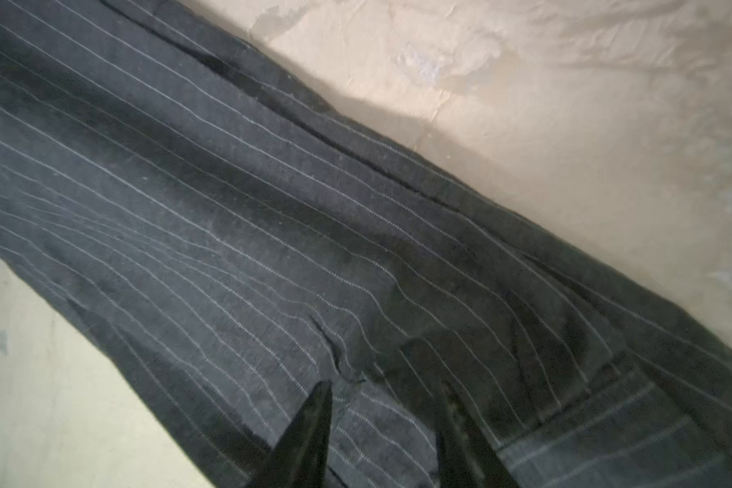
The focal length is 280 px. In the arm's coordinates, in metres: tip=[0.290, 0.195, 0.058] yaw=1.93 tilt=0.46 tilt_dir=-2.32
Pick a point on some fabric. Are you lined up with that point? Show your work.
Fabric: at (262, 254)
Spot straight below the gripper: (398, 347)
Offset right in the picture ≈ -0.057 m
Offset up in the picture ≈ 0.044 m
Picture right, in the arm's axes = (cos(yaw), sin(yaw)) = (cos(1.93), sin(1.93)) = (-0.352, 0.936)
Picture up, in the arm's axes = (-sin(yaw), cos(yaw)) = (-0.936, -0.352)
Move = offset right × picture right + offset up × picture up = -0.057 × (-0.352, 0.936) + 0.044 × (-0.936, -0.352) = (-0.021, -0.069) m
New position = tip + move = (0.290, 0.195) + (-0.021, -0.069) = (0.269, 0.126) m
Distance to move = √((-0.021)² + (-0.069)²) = 0.072 m
Lined up (within 0.02 m)? 0.072 ≥ 0.02, so no
